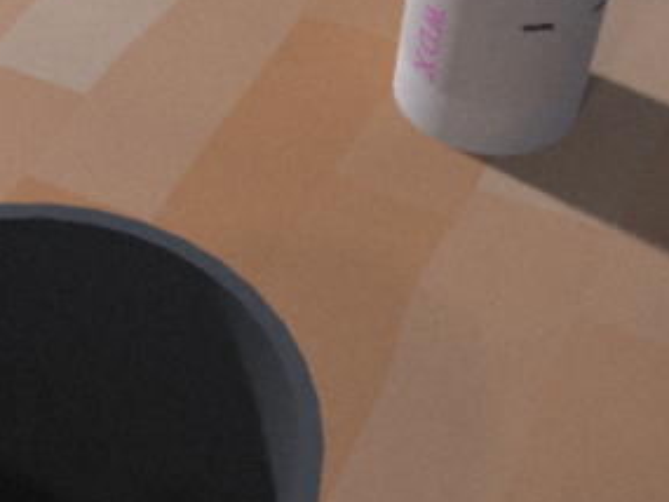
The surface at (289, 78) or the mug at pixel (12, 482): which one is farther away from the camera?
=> the surface at (289, 78)
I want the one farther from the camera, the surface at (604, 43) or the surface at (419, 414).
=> the surface at (604, 43)
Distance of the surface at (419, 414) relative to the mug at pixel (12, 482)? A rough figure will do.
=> 89 mm
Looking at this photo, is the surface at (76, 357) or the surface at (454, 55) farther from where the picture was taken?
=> the surface at (454, 55)
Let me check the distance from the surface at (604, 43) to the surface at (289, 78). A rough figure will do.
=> 81 mm
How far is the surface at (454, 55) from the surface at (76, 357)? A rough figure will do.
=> 143 mm
